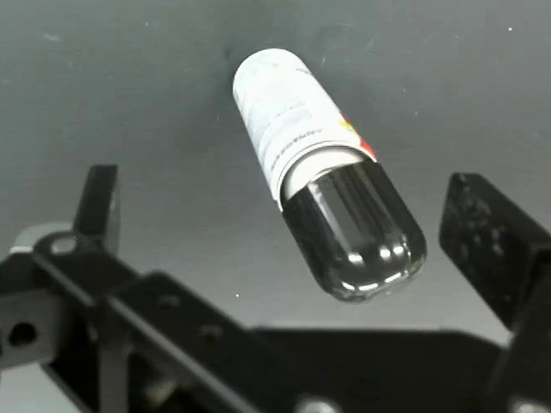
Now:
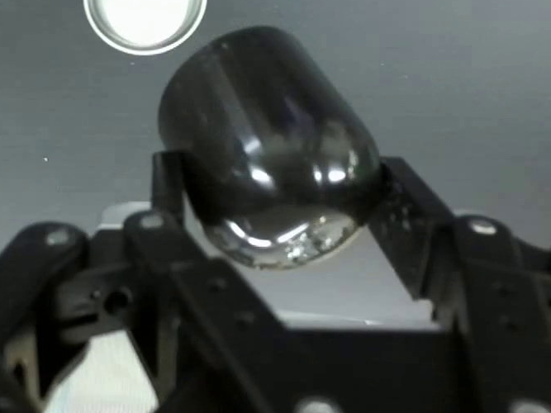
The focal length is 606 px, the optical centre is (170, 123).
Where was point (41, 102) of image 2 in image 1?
[221, 249]
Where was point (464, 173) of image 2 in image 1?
out of view
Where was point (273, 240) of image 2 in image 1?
moved
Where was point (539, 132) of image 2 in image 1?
out of view
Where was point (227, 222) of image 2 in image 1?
moved
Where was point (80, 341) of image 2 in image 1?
on the gripper
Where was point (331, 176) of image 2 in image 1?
moved
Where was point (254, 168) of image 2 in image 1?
moved
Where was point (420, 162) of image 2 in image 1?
out of view
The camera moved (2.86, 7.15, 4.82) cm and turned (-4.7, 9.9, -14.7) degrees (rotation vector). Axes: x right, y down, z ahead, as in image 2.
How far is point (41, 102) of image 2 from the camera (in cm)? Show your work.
Same point in image 1: (221, 249)
Lens distortion: small
Corrected for the turn = (221, 249) rotated by (4.7, -9.9, 14.7) degrees = (90, 194)
Disparity in y = 194 - 102 = 92 px
Pixels from centre = 194 - 123 = 71 px
Depth = (focal length × move down - pixels from centre × move ahead) / disparity = (606 × 7.15 - 71 × 4.82) / 92 = (4332.9 - 342.22) / 92 = 3990.68 / 92 = 43.4 cm
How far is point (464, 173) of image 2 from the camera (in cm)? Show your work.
Same point in image 1: out of view, so can't triangulate
Depth by eye ≈ 50.6 cm
